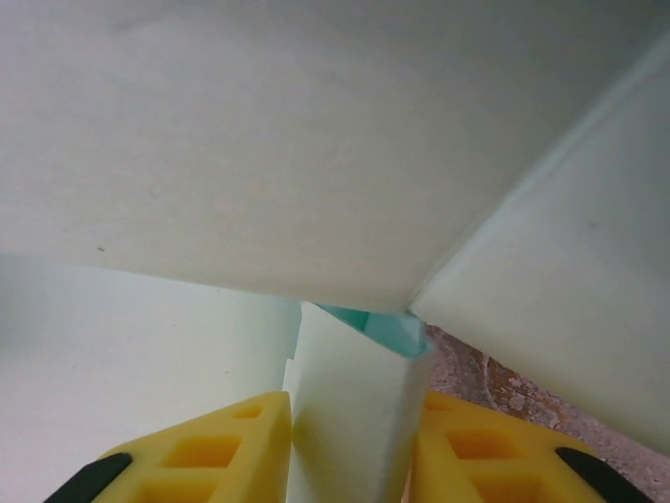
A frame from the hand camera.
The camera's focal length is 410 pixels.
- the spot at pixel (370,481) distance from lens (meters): 0.070
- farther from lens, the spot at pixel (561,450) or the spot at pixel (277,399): spot at pixel (277,399)
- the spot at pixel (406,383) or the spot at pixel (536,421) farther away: spot at pixel (536,421)
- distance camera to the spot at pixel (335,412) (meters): 0.079
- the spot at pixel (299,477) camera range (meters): 0.090
